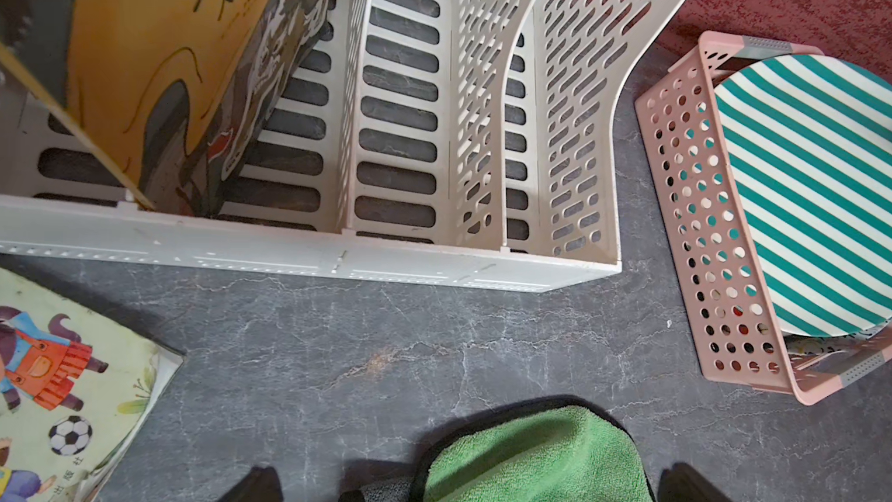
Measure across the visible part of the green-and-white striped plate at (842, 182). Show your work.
True size ≈ 24.7 cm
Opposite edges: (805, 55), (883, 321)
Size in pixels = sqrt((883 - 805)^2 + (321 - 55)^2) = 277 px
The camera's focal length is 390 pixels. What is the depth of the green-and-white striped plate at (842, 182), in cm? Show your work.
Distance = focal length * true size / size in pixels = 390 * 24.7 / 277 = 34.8 cm
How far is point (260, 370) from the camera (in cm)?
23.4
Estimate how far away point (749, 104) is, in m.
0.39
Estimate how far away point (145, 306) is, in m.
0.22
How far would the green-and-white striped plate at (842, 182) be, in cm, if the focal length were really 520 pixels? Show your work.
Distance = focal length * true size / size in pixels = 520 * 24.7 / 277 = 46.4 cm
